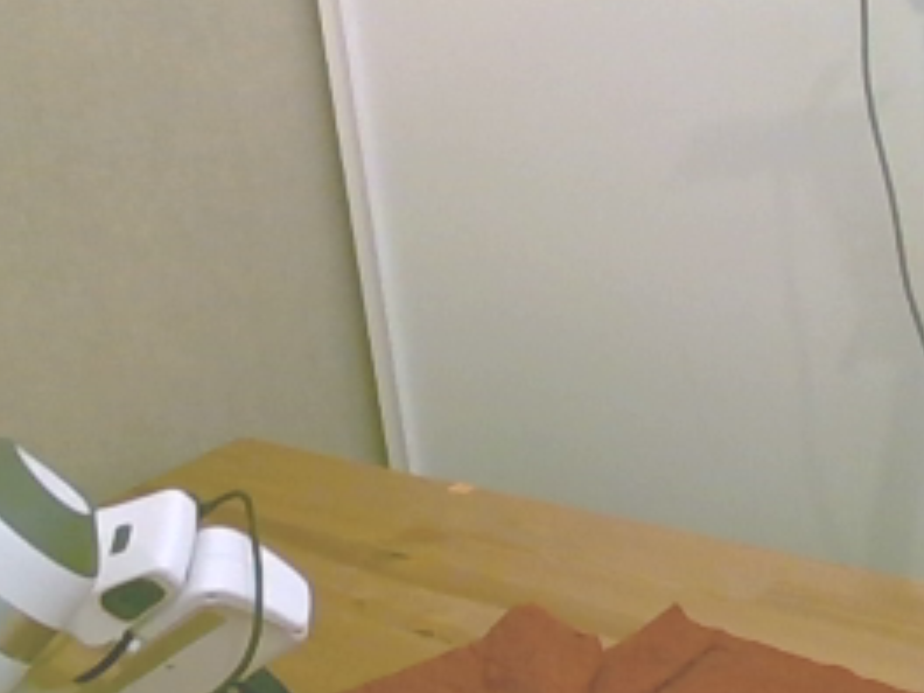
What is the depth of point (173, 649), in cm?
75.5
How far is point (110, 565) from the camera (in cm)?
72.2
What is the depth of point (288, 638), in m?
0.750
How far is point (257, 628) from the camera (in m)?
0.745
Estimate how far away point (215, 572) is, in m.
0.724
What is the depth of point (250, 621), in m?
0.742
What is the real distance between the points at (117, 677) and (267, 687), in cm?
8.6
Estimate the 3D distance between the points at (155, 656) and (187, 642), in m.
0.022
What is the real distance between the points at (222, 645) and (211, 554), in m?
0.056
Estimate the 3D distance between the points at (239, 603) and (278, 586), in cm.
2.7
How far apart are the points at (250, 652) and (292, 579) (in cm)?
4.5
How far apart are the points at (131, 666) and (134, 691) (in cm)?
1.7
